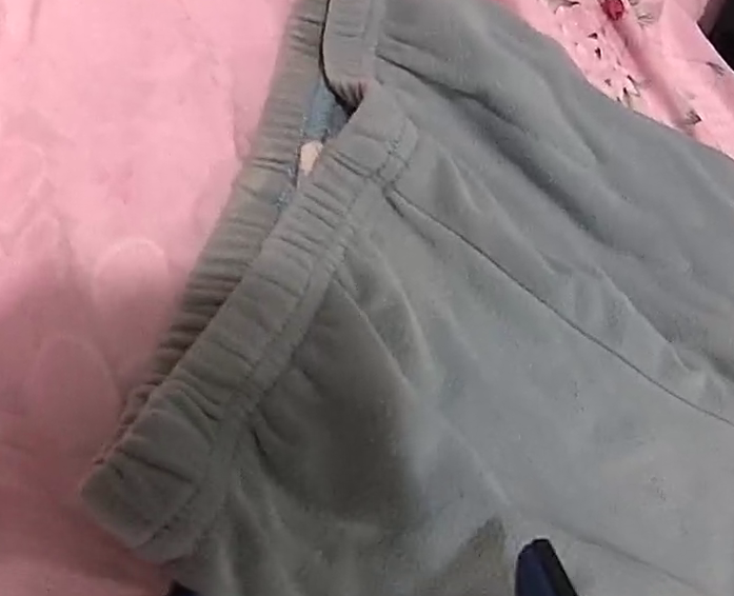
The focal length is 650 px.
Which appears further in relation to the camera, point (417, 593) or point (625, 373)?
point (625, 373)

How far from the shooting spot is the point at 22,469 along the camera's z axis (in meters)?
0.11

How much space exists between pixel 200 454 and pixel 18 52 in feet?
0.40

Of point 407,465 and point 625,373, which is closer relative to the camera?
point 407,465

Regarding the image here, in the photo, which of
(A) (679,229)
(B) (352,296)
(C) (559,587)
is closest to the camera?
(C) (559,587)

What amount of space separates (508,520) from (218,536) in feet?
0.23

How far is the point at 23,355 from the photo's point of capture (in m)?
0.12

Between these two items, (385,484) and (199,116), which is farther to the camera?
(199,116)

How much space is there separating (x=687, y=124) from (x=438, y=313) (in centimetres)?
19.6

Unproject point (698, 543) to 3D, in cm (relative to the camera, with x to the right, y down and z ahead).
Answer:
(10.6, 7.5, 17.5)

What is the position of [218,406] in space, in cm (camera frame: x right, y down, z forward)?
(-3.0, 2.2, 12.9)

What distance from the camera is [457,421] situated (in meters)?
0.15

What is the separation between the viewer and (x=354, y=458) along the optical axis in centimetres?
13.5

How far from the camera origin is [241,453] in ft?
0.42

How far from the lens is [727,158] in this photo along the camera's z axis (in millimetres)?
268

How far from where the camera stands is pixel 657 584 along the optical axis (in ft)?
0.53

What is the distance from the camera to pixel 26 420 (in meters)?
0.12

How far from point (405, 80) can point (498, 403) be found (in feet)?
0.33

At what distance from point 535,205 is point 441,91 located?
4.6cm

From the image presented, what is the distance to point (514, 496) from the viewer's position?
152 mm

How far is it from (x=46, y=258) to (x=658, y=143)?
20.9 cm

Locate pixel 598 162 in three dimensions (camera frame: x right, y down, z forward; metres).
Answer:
(0.079, -0.049, 0.212)

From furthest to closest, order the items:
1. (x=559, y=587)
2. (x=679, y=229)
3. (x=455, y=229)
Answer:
1. (x=679, y=229)
2. (x=455, y=229)
3. (x=559, y=587)
